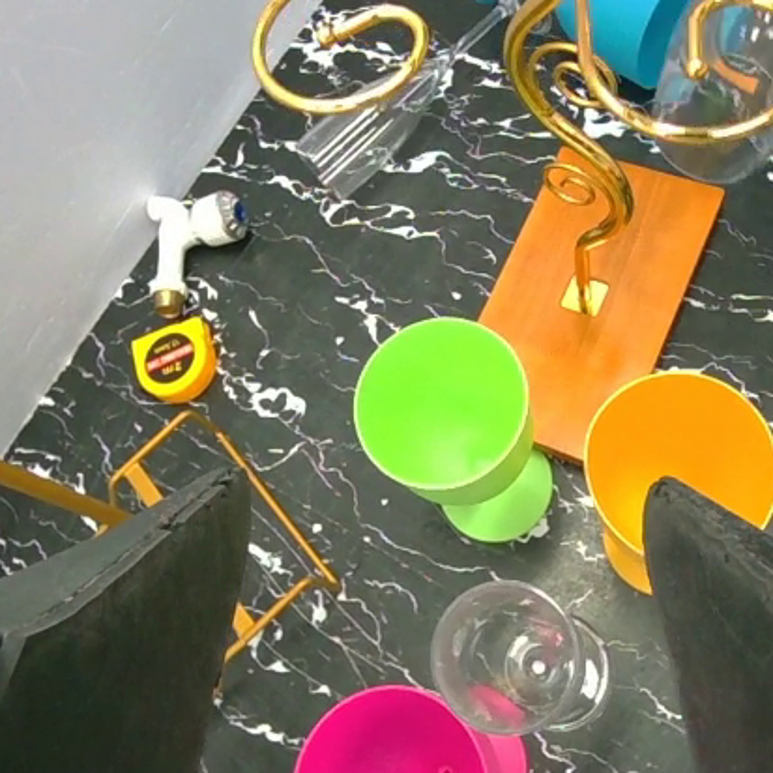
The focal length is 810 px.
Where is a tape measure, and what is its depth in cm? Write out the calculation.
Location: (175, 352)
Endpoints: (138, 378), (213, 350)
Apparent size = √((213 - 138)² + (378 - 350)²) = 80 px
True size ≈ 6.0 cm
Distance = focal length × true size / apparent size = 810 × 6.0 / 80 = 60.8 cm
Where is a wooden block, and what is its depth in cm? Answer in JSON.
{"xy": [583, 352], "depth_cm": 52.5}
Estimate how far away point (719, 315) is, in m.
0.537
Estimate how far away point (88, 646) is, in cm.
8.6
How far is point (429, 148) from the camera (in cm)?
63.2
